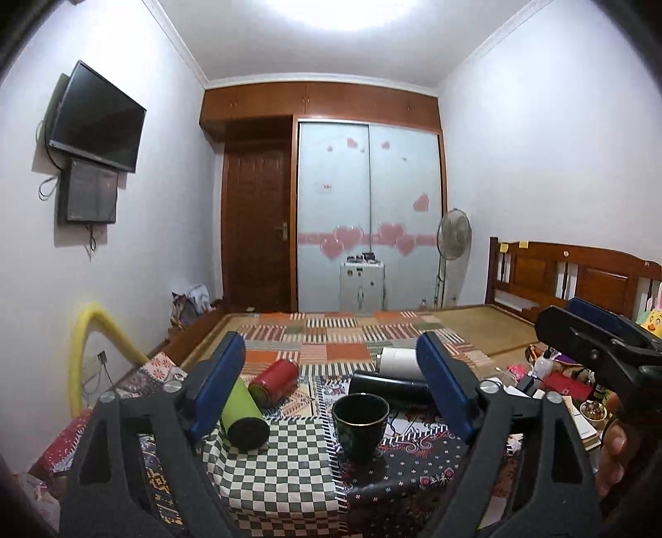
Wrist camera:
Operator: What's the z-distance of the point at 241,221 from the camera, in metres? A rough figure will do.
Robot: 2.8 m
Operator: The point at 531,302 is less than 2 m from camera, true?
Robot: Yes
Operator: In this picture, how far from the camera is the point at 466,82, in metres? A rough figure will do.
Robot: 1.6 m
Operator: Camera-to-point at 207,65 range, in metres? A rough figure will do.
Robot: 1.6 m
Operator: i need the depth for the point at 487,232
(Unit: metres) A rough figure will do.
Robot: 1.8 m
